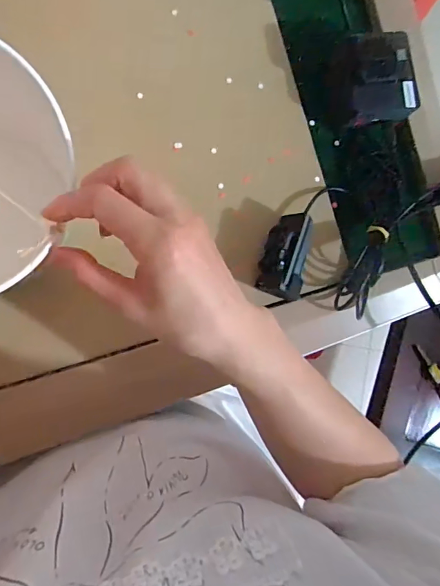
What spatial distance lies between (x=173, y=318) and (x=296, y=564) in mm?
151

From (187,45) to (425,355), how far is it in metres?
0.645

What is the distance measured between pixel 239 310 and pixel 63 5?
0.334m

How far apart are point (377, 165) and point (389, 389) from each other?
1.650 ft

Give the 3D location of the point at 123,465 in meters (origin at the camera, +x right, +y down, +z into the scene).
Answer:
(-0.075, 0.133, 0.345)

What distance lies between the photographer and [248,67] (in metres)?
0.429

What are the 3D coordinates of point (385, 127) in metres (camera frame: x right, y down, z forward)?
(0.163, -0.164, 0.440)

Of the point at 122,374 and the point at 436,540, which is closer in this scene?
the point at 436,540

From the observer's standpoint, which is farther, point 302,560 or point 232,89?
point 232,89

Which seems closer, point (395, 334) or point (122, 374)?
point (122, 374)

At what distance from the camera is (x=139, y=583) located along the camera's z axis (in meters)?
0.240

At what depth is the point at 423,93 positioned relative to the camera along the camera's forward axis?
47.9cm

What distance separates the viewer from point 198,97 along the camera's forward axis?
41.8cm

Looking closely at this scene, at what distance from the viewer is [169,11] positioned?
0.418m

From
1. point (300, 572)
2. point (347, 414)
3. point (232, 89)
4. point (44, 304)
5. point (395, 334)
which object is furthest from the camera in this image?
point (395, 334)

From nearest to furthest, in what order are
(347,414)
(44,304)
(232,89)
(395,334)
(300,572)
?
1. (300,572)
2. (347,414)
3. (44,304)
4. (232,89)
5. (395,334)

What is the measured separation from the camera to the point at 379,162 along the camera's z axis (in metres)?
0.440

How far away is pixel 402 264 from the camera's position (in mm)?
418

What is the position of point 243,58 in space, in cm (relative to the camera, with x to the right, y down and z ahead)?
(2.2, -22.5, 42.7)

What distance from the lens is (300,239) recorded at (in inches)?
15.54

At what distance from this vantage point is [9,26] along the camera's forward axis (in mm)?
391

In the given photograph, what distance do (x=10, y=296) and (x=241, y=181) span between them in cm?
22.9

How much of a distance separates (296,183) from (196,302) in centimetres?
23.9
